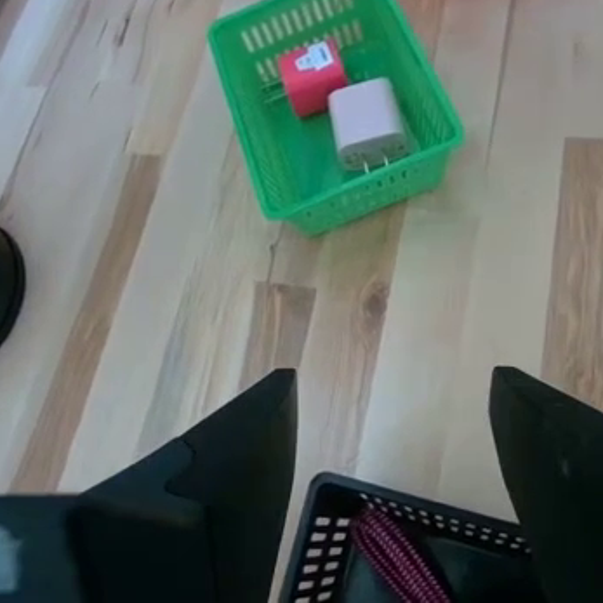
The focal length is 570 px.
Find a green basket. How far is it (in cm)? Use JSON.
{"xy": [372, 53], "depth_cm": 38.7}
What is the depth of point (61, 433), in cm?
34.7
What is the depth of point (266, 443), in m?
0.078
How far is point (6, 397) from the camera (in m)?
0.365
